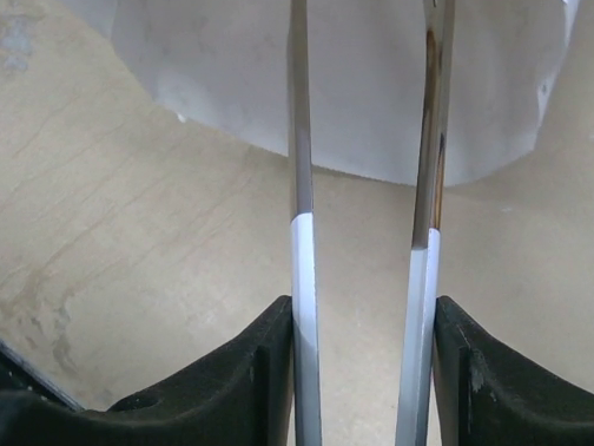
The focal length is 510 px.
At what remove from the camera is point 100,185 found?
31.3 centimetres

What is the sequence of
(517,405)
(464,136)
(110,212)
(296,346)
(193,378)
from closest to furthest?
(517,405) → (193,378) → (296,346) → (464,136) → (110,212)

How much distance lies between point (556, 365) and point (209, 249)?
20.2cm

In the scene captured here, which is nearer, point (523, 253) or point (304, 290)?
point (304, 290)

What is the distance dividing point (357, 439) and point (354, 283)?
0.087 metres

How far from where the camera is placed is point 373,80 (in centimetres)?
27.6

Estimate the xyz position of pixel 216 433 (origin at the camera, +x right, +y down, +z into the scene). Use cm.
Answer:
(-1.1, 2.8, 6.9)

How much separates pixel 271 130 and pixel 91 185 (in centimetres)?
11.5

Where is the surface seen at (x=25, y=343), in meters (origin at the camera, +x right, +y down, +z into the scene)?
(-0.159, 0.072, 0.321)

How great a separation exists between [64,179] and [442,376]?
26.8cm

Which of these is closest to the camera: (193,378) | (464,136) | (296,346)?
(193,378)

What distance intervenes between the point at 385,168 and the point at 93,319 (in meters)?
0.190

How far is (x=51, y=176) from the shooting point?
0.320 metres

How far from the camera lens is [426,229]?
5.28 inches

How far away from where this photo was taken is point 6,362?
1.058 ft

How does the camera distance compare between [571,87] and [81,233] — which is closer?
[571,87]

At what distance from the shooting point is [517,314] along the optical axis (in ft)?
0.848

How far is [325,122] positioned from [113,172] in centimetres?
12.6

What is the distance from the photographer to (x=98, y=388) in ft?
1.019

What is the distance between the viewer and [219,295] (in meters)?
0.296

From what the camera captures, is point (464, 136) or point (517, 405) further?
point (464, 136)

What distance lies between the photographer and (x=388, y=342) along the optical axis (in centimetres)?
27.4

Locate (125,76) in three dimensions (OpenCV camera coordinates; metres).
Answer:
(-0.096, -0.083, 0.311)
